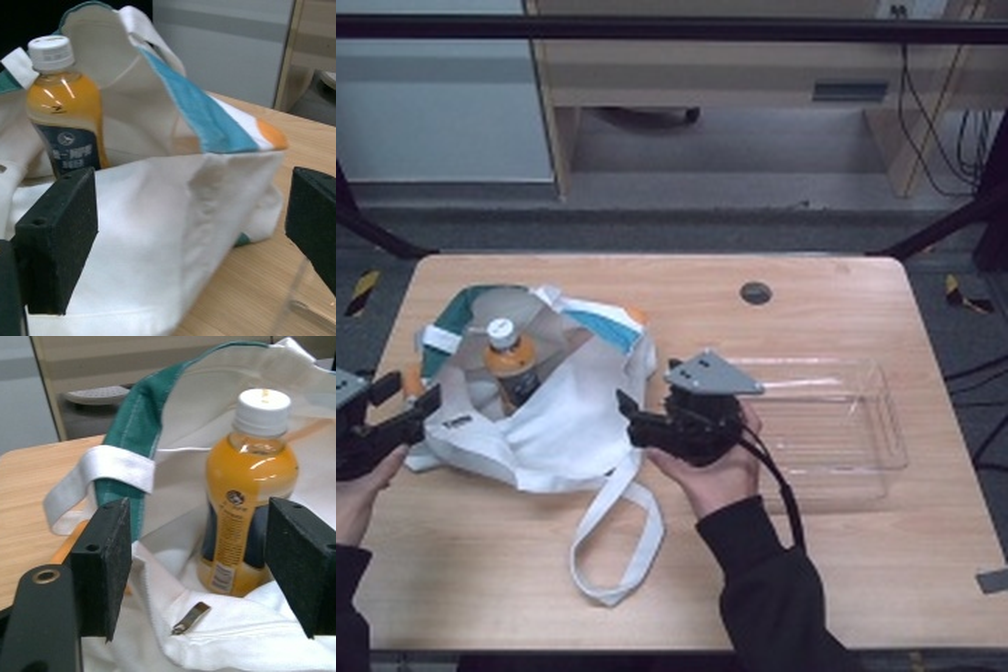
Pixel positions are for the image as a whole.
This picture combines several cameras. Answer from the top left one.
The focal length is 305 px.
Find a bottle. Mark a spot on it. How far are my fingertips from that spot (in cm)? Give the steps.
Where the fingertips would meet: pixel (189, 190), depth ~ 11.2 cm
Bottle: pixel (65, 118), depth ~ 22.9 cm
Forward = object depth - fingertip depth = 22.9 - 11.2 = 11.7 cm
Right of the fingertips ~ -8.5 cm
Down from the fingertips ~ -4.6 cm
Distance = sqrt(forward**2 + right**2 + down**2) = sqrt(11.7**2 + (-8.5)**2 + (-4.6)**2) = 15.2 cm
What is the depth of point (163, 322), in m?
0.193
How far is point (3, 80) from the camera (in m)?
0.292
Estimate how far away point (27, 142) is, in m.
0.320
